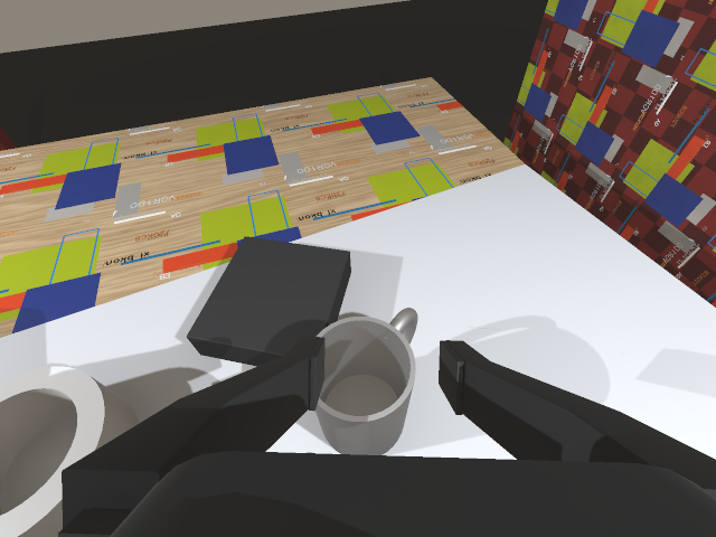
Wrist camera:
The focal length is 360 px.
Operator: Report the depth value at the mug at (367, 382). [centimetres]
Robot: Depth: 28.8 centimetres.
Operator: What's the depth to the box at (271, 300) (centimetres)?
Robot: About 30.6 centimetres from the camera.
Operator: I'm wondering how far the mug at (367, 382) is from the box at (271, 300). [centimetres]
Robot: 10.5 centimetres or so.
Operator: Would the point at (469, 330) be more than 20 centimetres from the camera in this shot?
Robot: Yes.
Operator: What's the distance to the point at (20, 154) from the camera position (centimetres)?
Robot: The camera is 52.7 centimetres from the point at (20, 154).
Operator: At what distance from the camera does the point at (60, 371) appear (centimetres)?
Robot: It's roughly 25.3 centimetres from the lens.
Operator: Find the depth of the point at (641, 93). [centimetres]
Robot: Maybe 52.3 centimetres.
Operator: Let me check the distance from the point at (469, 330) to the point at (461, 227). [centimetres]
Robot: That's roughly 13.2 centimetres.
